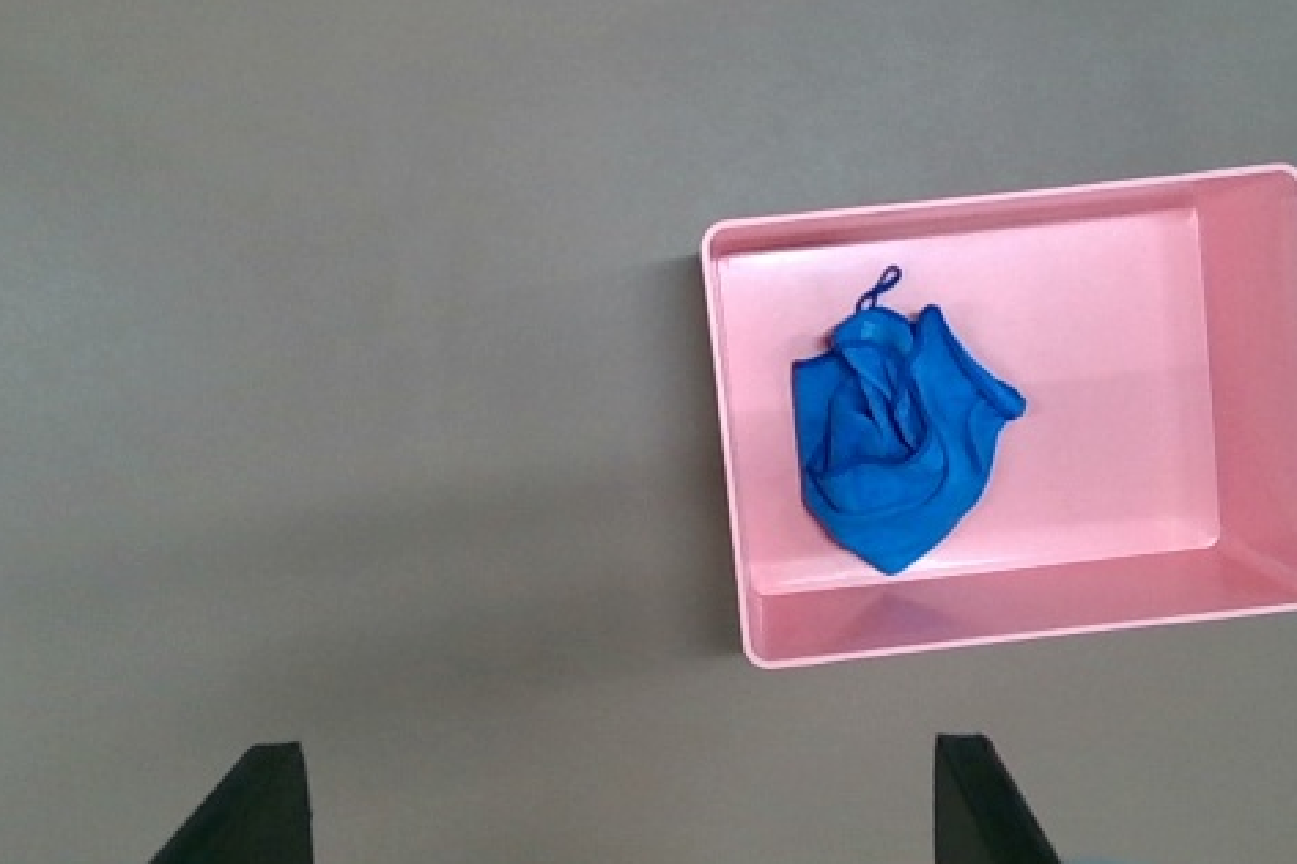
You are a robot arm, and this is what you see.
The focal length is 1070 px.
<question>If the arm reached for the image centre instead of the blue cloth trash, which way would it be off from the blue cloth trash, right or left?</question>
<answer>Left.</answer>
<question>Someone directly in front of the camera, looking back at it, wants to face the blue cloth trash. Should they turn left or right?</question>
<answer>Left.</answer>
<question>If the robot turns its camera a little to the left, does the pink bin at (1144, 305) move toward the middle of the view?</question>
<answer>No.</answer>
